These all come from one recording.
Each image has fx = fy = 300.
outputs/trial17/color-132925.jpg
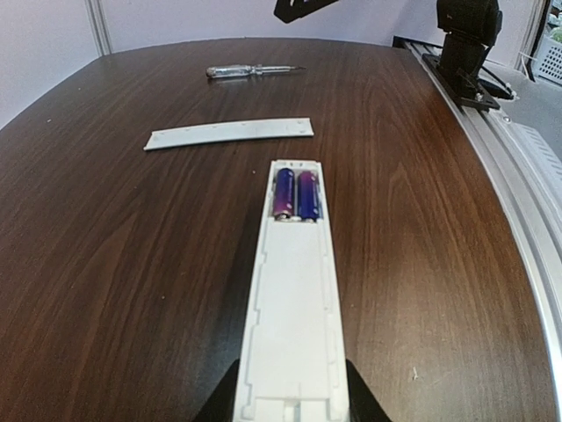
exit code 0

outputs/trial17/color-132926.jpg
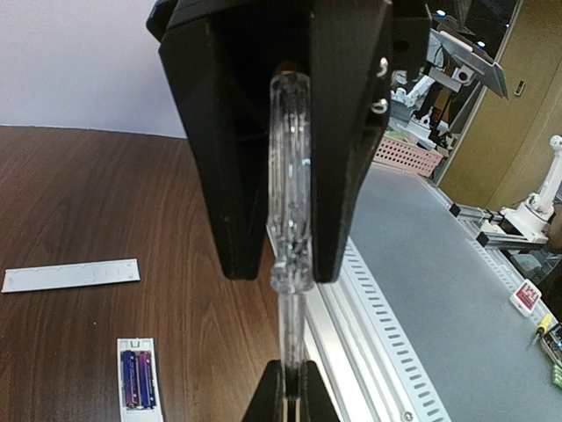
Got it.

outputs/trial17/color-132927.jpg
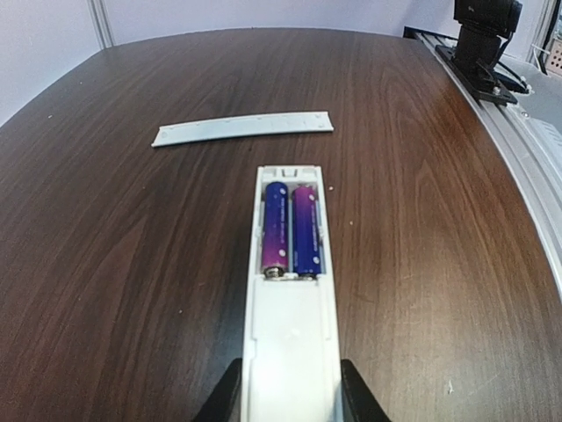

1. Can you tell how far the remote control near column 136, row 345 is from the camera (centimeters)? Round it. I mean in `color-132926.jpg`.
19
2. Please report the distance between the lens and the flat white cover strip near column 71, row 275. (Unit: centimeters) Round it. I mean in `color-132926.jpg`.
24
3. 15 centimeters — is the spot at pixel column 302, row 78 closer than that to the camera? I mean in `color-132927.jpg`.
no
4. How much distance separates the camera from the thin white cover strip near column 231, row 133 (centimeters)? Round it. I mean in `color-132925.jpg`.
25
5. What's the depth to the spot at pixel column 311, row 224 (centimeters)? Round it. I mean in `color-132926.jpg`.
8
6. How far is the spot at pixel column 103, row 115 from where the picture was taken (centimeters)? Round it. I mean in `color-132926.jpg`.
51
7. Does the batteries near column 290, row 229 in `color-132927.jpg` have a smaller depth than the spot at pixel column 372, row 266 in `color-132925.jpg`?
yes
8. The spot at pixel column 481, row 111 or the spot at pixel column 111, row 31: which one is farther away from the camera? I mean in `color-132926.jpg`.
spot at pixel column 481, row 111
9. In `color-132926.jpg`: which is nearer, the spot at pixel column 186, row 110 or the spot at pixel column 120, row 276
spot at pixel column 186, row 110
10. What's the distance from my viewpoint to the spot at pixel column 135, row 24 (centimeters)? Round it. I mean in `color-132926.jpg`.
44
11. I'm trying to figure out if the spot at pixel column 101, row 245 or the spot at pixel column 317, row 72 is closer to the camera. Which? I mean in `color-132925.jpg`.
spot at pixel column 101, row 245
